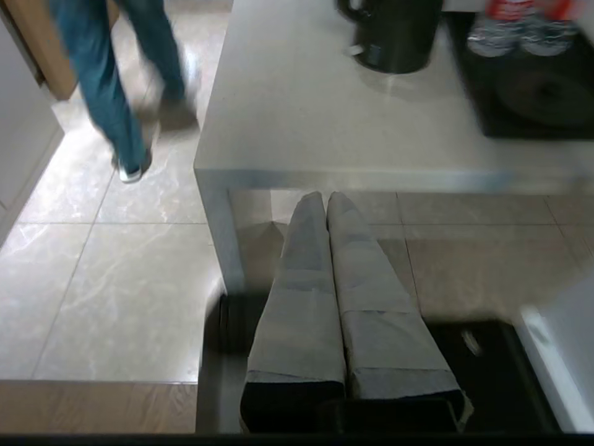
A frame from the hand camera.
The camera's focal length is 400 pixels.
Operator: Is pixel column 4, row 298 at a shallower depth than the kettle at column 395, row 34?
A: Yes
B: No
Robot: B: No
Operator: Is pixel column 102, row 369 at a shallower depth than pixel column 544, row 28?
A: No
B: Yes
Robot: A: No
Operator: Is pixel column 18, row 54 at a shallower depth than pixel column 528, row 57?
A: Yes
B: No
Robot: B: No
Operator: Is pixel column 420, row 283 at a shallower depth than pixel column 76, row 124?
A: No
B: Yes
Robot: B: Yes
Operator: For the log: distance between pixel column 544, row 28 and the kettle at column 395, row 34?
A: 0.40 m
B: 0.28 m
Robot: B: 0.28 m
